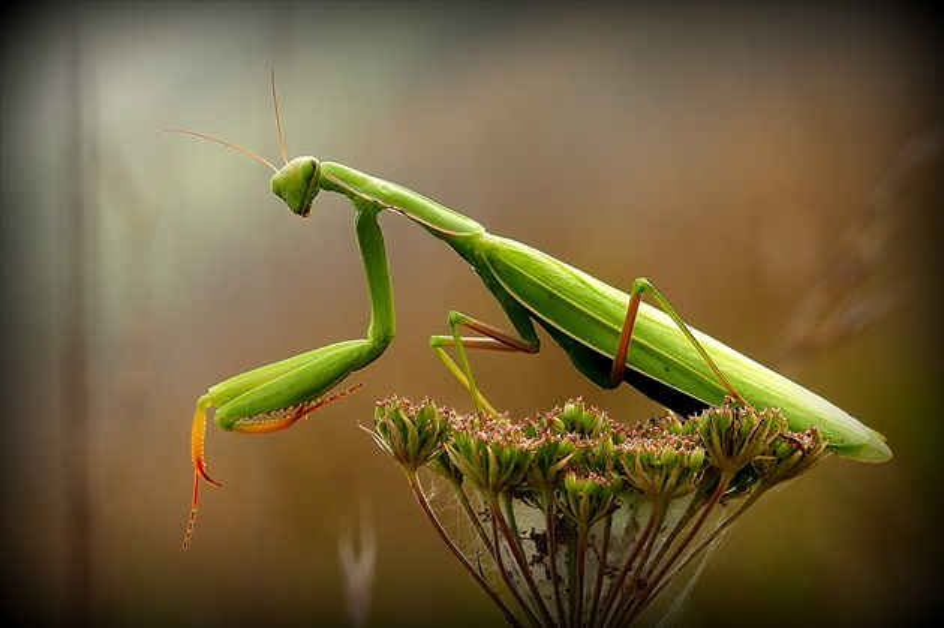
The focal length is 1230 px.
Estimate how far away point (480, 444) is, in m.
0.102
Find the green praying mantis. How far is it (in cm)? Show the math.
Location: (528, 302)
Edge pixels: (192, 134), (881, 439)
Apparent size = √((881 - 192)² + (439 - 134)²) = 753 px
True size ≈ 7.6 cm
Distance = focal length · true size / apparent size = 1230 · 7.6 / 753 = 12.4 cm
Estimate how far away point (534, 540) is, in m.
0.106
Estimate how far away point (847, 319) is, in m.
0.167
